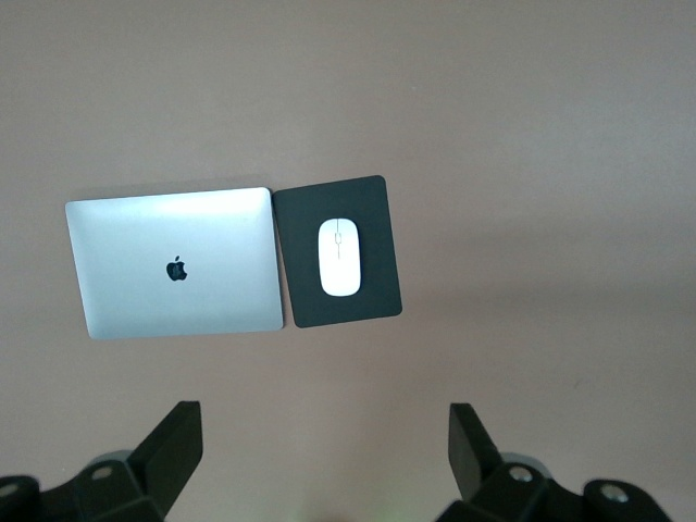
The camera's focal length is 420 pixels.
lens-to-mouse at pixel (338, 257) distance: 603 mm.
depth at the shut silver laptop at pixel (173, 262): 623 mm.
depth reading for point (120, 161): 608 mm.
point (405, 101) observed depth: 584 mm.
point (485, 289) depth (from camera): 626 mm.
